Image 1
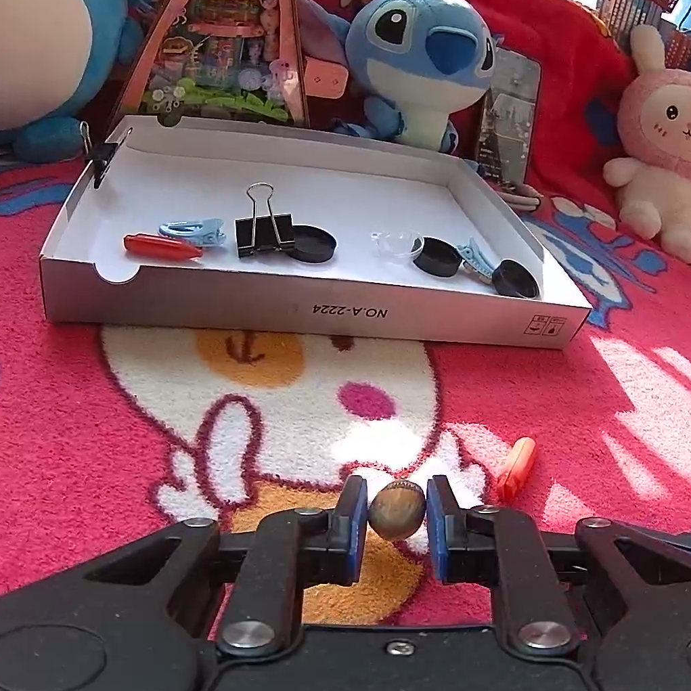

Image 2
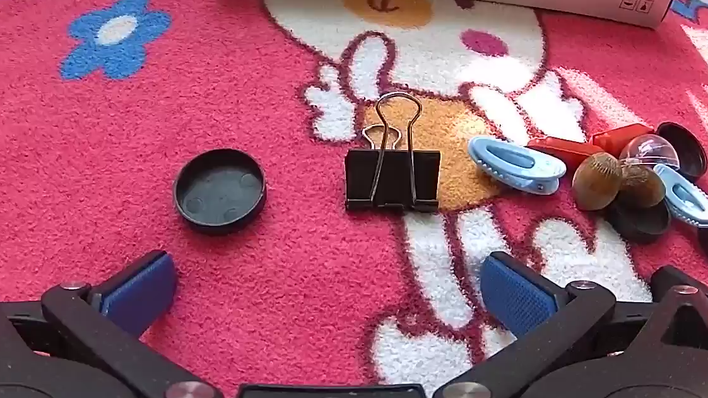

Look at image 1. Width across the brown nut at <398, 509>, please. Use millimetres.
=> roughly 18 mm
